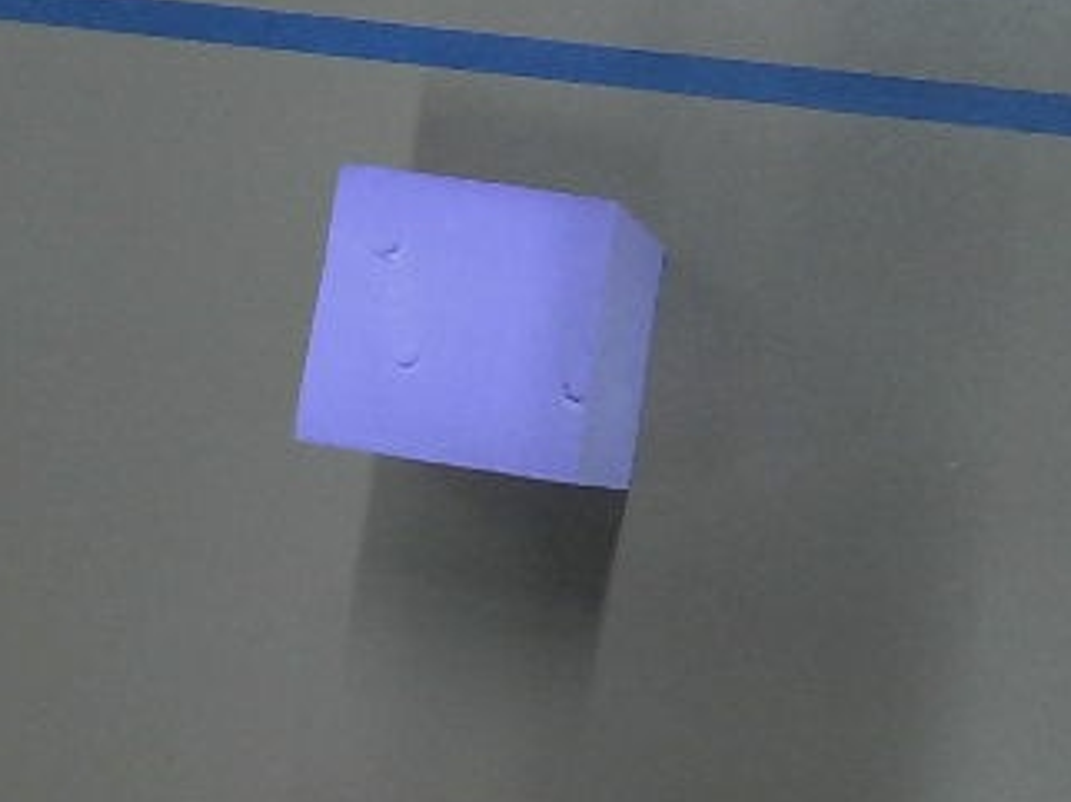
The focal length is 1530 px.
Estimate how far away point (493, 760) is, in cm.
37.3
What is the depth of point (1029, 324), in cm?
36.8
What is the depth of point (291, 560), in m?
0.382
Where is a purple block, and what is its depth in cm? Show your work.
Position in the image: (487, 307)
Opposite edges: (461, 463), (503, 187)
Size in pixels = sqrt((503 - 461)**2 + (463 - 187)**2) = 279 px
Real size ~ 5.8 cm
Depth = focal length * real size / size in pixels = 1530 * 5.8 / 279 = 31.8 cm
